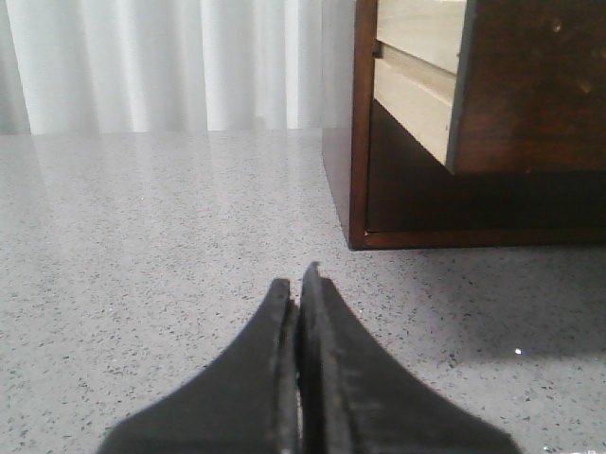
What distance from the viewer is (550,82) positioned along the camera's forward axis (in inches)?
6.43

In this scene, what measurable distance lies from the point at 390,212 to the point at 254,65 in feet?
1.488

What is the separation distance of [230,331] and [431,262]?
0.153 m

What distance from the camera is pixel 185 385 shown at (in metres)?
0.066

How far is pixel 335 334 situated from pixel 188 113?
700mm

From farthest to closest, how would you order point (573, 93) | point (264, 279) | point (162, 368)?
point (264, 279) → point (162, 368) → point (573, 93)

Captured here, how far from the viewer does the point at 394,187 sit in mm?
333

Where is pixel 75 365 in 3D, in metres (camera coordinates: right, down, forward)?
(-0.116, 0.081, 0.238)

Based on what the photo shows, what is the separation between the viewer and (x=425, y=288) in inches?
11.79

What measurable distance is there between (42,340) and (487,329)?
0.247 metres

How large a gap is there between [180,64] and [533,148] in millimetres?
628

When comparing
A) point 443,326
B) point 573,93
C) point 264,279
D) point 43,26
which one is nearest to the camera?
point 573,93

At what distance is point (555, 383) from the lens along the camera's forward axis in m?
0.222

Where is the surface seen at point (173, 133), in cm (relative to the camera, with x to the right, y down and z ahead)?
(-20.7, -11.5, 74.0)

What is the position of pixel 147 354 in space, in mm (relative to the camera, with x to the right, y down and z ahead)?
(-82, 78, 245)

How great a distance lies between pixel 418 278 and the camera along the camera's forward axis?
0.312 meters

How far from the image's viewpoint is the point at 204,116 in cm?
73.9

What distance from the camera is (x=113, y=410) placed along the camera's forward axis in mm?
210

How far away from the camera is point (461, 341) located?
0.251 meters

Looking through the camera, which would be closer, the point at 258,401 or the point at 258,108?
the point at 258,401

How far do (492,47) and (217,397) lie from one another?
145mm

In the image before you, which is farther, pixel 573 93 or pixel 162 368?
pixel 162 368
